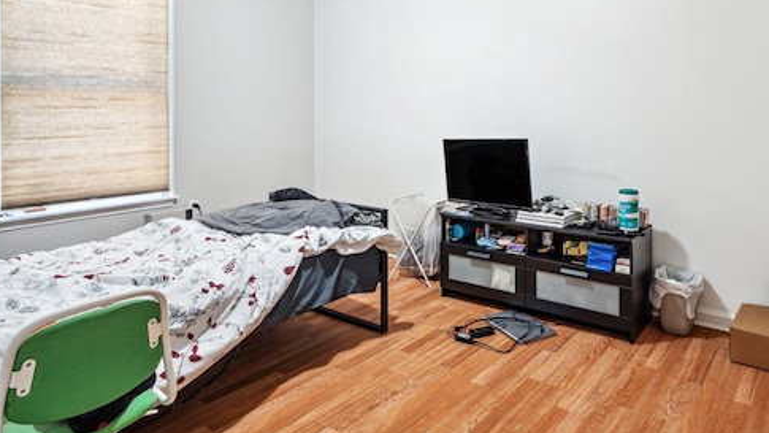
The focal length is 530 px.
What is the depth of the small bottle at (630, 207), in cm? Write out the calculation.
Opposite edges: (628, 188), (629, 232)
Physical size ~ 26.2 cm
Size in pixels = sqrt((629 - 628)**2 + (232 - 188)**2) = 44 px
Depth = focal length * physical size / size in pixels = 530 * 26.2 / 44 = 315.6 cm
